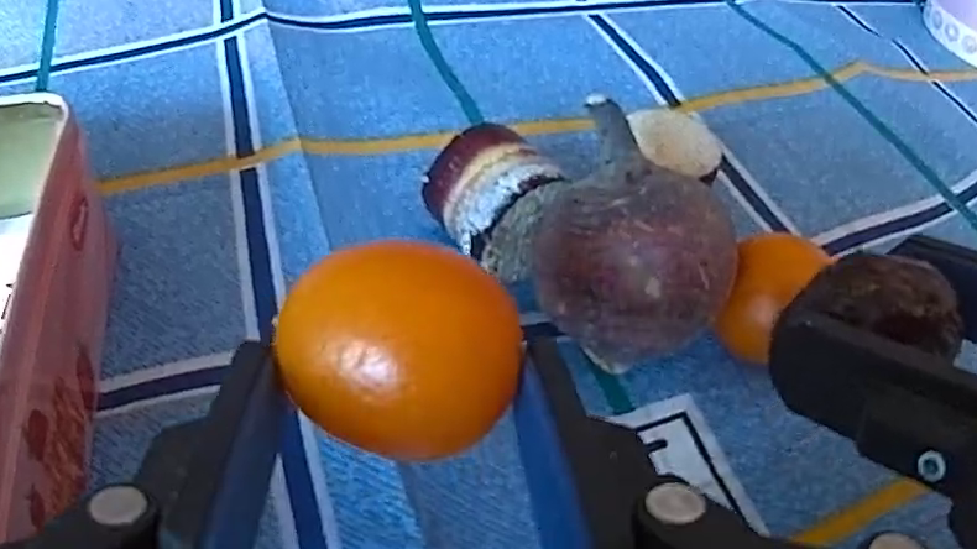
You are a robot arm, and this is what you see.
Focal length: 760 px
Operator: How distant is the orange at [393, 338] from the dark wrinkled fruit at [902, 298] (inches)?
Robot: 3.6 in
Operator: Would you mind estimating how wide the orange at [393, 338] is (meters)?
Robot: 0.037 m
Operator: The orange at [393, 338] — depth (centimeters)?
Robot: 10.6 cm
